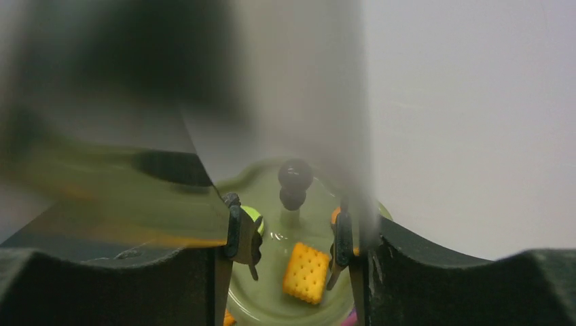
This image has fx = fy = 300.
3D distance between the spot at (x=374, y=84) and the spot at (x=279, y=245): 26 cm
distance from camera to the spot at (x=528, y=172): 40 cm
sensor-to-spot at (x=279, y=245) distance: 27 cm
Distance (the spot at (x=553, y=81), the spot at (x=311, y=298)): 36 cm
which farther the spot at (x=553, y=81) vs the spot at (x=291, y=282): The spot at (x=553, y=81)
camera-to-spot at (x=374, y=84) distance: 40 cm
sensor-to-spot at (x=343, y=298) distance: 22 cm
